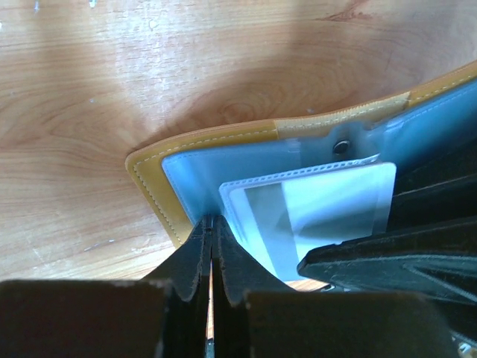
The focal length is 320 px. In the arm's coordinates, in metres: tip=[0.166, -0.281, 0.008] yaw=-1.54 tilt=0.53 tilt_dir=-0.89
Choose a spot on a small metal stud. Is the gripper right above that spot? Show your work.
Small metal stud: pixel (340, 146)
Where the gripper would land: (205, 212)
Gap right in the picture ~ 0.037 m
Gap up in the picture ~ 0.044 m
Picture right, in the arm's axes = (cos(yaw), sin(yaw)) = (cos(-1.54), sin(-1.54)) = (0.031, -1.000)
Picture up, in the arm's axes = (-sin(yaw), cos(yaw)) = (1.000, 0.031)
Move = gap right * picture right + gap up * picture up = 0.037 * (0.031, -1.000) + 0.044 * (1.000, 0.031) = (0.045, -0.036) m
Goal = tip + move = (0.166, -0.281) + (0.045, -0.036) = (0.211, -0.317) m
Distance to move = sqrt(0.045**2 + (-0.036)**2) = 0.058 m
Lined up (within 0.02 m)? 0.058 >= 0.02, so no
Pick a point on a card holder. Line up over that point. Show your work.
Card holder: pixel (242, 156)
Where the gripper would land: (205, 212)
Gap right in the picture ~ 0.006 m
Gap up in the picture ~ 0.038 m
Picture right, in the arm's axes = (cos(yaw), sin(yaw)) = (cos(-1.54), sin(-1.54)) = (0.031, -1.000)
Picture up, in the arm's axes = (-sin(yaw), cos(yaw)) = (1.000, 0.031)
Move = gap right * picture right + gap up * picture up = 0.006 * (0.031, -1.000) + 0.038 * (1.000, 0.031) = (0.038, -0.005) m
Goal = tip + move = (0.166, -0.281) + (0.038, -0.005) = (0.204, -0.286) m
Distance to move = sqrt(0.038**2 + (-0.005)**2) = 0.038 m
Lined up before moving (within 0.02 m)? 0.038 >= 0.02, so no
